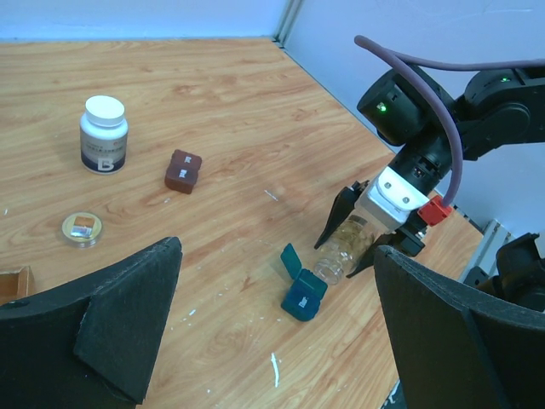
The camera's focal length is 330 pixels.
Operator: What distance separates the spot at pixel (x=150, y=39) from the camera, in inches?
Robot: 25.6 in.
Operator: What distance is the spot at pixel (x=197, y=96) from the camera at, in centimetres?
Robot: 59.1 cm.
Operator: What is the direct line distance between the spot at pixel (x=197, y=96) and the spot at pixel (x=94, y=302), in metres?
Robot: 0.563 m.
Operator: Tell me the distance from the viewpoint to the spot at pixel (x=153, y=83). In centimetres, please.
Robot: 56.4 cm.
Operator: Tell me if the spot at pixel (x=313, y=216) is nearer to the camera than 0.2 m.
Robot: No.
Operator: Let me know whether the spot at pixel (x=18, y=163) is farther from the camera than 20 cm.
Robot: Yes.
